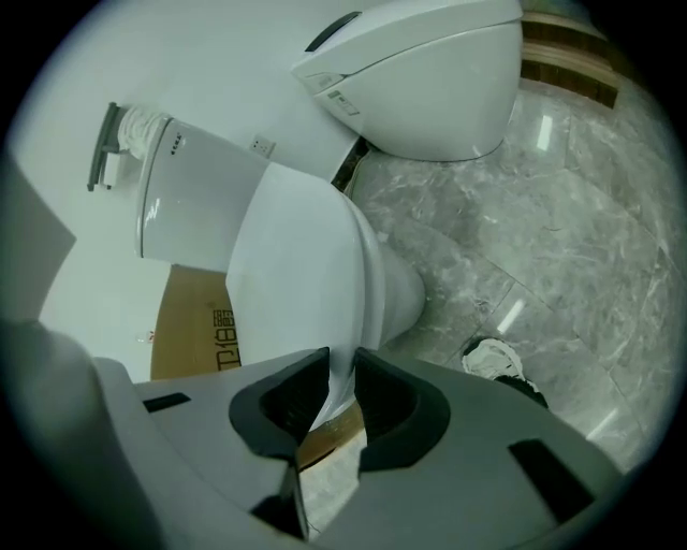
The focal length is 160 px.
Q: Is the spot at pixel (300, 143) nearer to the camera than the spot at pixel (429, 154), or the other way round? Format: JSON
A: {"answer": "spot at pixel (429, 154)"}
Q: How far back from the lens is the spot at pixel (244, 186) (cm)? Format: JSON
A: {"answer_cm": 33.1}
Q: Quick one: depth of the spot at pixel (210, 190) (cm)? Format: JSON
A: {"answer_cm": 29.3}
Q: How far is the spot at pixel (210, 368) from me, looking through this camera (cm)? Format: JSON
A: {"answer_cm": 33.7}
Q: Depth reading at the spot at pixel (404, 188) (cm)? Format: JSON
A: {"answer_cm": 57.2}
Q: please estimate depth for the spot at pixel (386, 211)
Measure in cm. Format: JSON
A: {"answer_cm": 61.1}
